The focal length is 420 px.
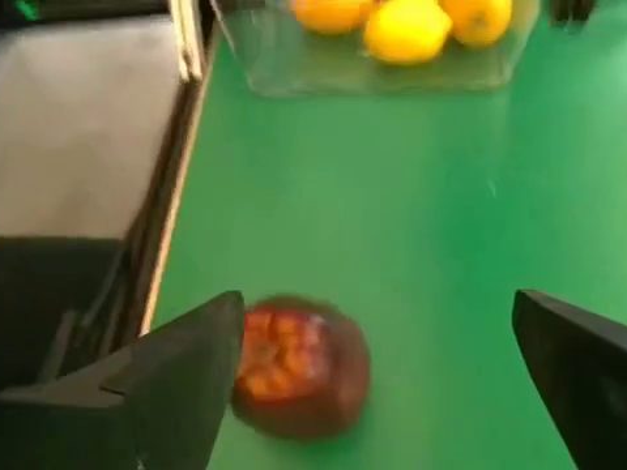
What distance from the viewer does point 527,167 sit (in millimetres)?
286

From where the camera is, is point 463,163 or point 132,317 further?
point 463,163

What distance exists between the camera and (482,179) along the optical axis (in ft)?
0.937

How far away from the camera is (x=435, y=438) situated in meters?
0.200

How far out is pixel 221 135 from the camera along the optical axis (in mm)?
347

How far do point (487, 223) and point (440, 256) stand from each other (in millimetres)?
40

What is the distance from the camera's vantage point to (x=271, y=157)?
1.066 feet

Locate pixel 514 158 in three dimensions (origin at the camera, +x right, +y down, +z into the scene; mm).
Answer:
(145, -55, 293)

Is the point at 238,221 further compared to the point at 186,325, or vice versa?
the point at 238,221

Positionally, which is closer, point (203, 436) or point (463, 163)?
point (203, 436)

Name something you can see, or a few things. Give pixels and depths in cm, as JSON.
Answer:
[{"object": "apple", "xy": [299, 366], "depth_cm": 16.0}]

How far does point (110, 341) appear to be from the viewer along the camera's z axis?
0.254m

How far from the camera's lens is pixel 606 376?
6.9 cm

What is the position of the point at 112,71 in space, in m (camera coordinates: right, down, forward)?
(-0.193, -0.159, 0.421)

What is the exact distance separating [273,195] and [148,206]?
0.091 m

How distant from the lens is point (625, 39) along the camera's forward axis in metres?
0.356

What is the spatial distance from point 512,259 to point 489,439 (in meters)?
0.106

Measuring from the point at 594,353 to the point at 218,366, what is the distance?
7.3 cm
